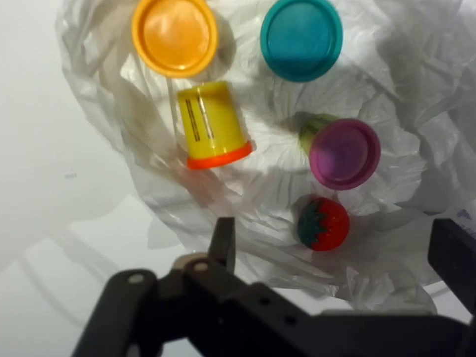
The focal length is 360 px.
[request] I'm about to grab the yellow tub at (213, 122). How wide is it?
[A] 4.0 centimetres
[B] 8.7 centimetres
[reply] A
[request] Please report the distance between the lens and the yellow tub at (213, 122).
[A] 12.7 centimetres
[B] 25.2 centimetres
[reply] B
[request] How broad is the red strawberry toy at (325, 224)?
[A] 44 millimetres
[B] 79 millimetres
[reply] A
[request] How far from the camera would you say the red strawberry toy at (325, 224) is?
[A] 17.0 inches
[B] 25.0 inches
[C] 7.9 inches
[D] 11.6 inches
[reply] D
